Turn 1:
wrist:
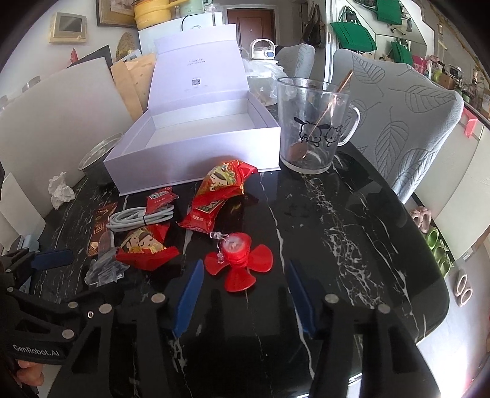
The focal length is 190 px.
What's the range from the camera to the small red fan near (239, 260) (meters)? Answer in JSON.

{"value_m": 0.136}

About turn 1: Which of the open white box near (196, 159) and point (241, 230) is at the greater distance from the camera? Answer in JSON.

{"value": "open white box near (196, 159)"}

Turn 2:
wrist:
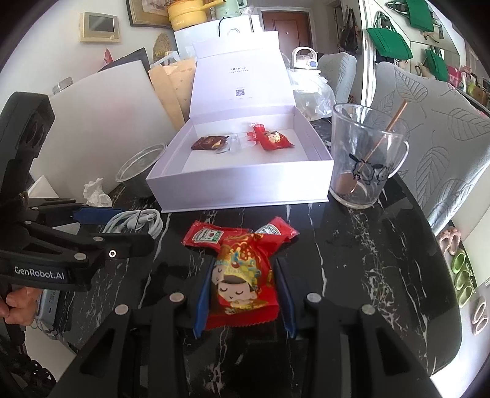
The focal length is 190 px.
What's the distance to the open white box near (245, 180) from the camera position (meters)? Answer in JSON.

{"value_m": 0.208}

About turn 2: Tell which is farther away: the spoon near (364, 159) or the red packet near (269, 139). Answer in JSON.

{"value": "red packet"}

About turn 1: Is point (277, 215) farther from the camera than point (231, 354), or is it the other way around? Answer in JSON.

{"value": "point (277, 215)"}

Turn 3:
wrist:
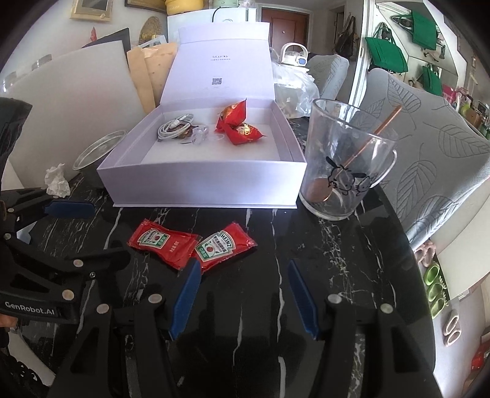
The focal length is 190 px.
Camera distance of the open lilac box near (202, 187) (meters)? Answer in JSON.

{"value_m": 0.183}

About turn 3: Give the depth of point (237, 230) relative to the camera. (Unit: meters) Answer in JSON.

{"value_m": 0.177}

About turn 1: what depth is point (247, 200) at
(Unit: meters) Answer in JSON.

{"value_m": 0.205}

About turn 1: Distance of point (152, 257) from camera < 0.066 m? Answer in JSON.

{"value": false}

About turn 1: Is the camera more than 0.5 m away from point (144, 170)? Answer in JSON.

{"value": false}

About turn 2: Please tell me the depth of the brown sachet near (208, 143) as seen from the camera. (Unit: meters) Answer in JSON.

{"value_m": 0.347}

